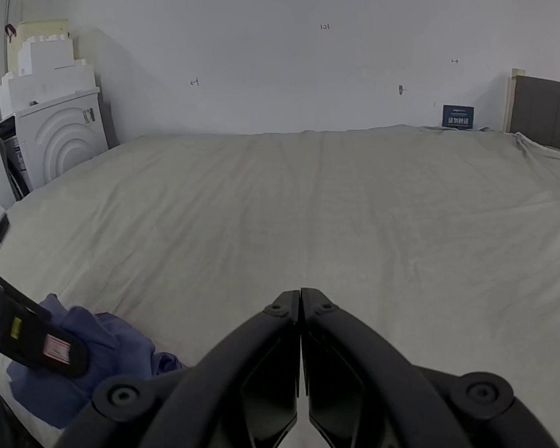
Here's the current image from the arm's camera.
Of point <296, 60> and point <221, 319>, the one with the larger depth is point <296, 60>.
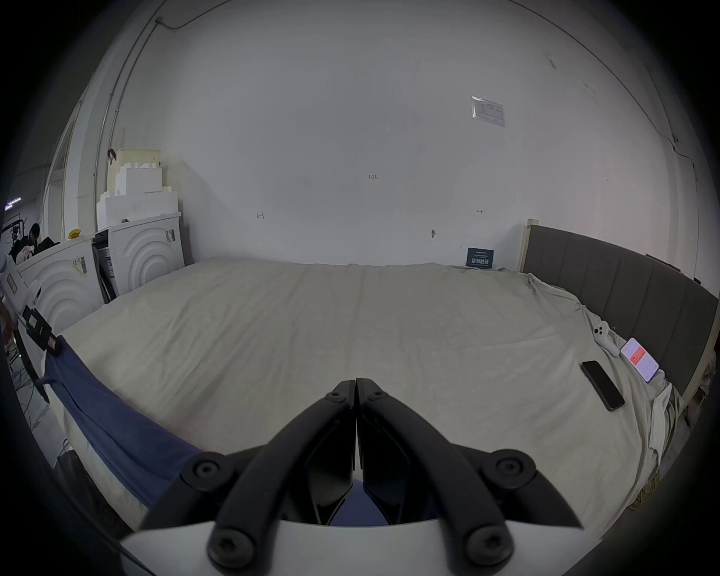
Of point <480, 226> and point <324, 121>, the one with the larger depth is point <480, 226>.
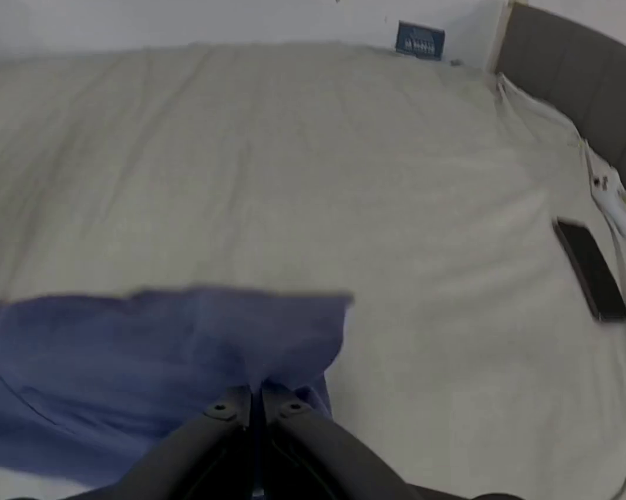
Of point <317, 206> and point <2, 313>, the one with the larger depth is point <317, 206>.
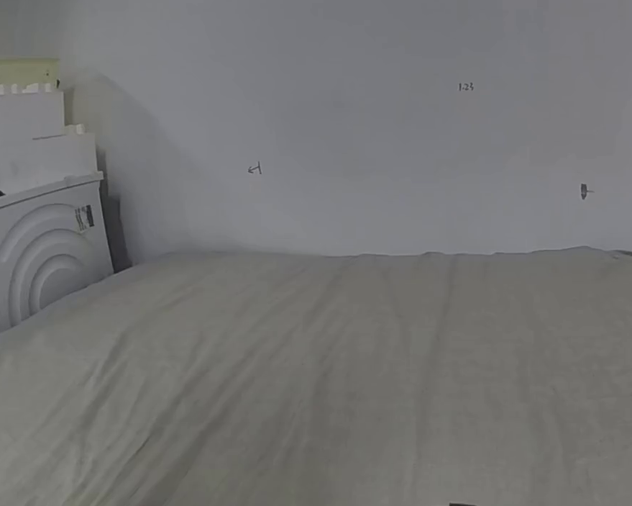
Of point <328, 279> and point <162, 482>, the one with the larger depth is point <328, 279>.
